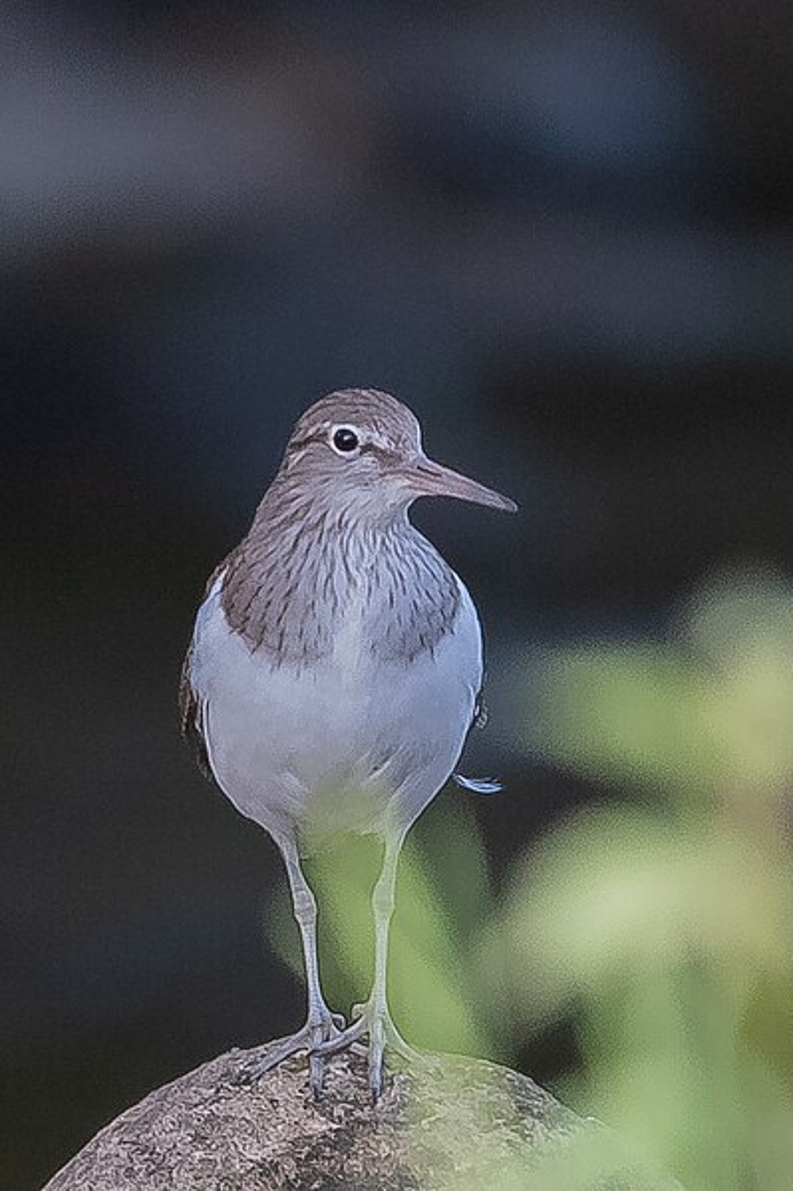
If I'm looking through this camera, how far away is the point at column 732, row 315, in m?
The point at column 732, row 315 sits about 0.778 meters away.
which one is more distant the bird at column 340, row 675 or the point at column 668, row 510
The point at column 668, row 510 is deeper.
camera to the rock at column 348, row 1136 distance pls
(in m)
It's 0.615 meters away.
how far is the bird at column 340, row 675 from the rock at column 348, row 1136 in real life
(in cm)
I get 11.1 centimeters.
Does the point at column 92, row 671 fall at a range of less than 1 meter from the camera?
Yes
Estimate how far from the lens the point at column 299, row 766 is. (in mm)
The camera is 603 millimeters from the point at column 299, row 766.
